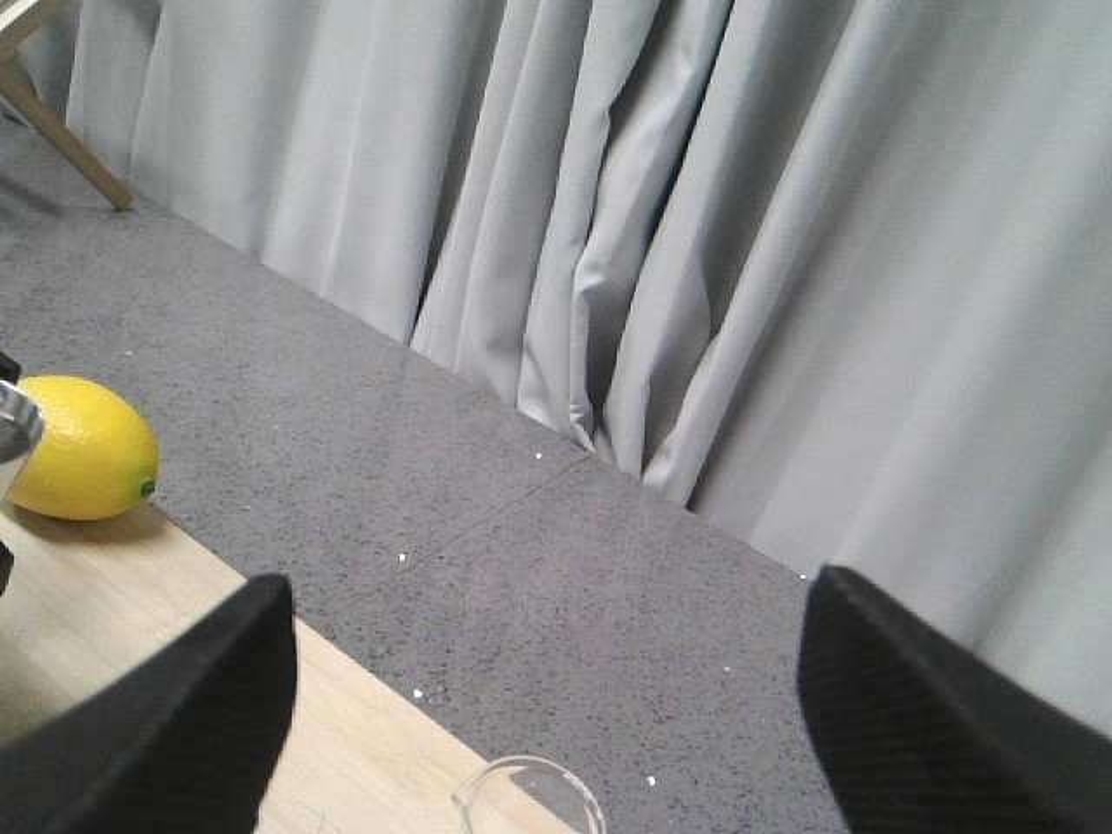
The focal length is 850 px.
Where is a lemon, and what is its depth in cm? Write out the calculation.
Pixel: (91, 469)
Edges: (79, 518), (93, 381)
Size in the image = √((93 − 79)² + (518 − 381)²) = 138 px
True size ≈ 6.6 cm
Depth = focal length × true size ÷ size in the image = 850 × 6.6 ÷ 138 = 40.7 cm
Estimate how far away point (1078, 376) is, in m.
0.523
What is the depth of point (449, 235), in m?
0.735
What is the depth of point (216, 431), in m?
0.560
